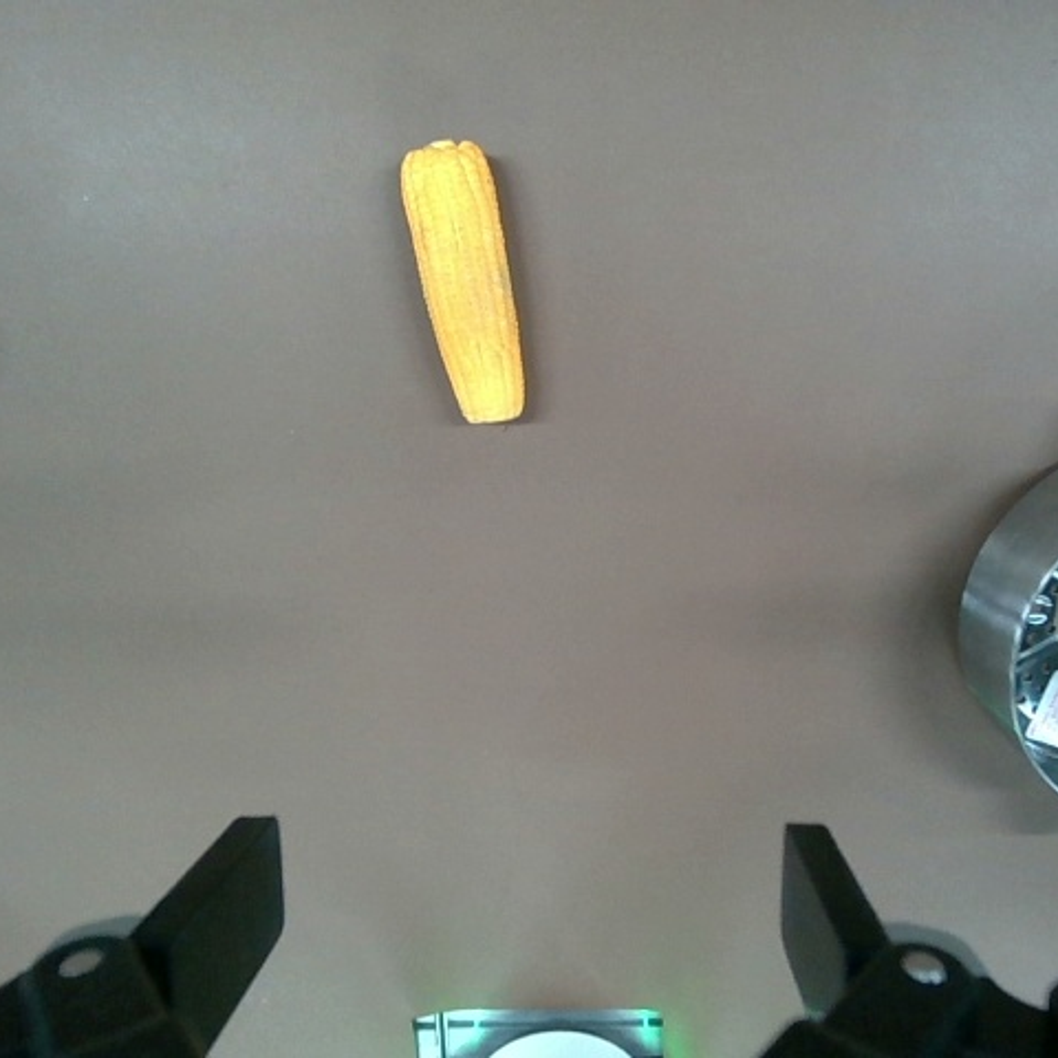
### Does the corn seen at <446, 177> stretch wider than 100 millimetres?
No.

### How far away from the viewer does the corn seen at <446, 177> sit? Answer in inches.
17.8 inches.

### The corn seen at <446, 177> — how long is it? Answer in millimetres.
154 millimetres.

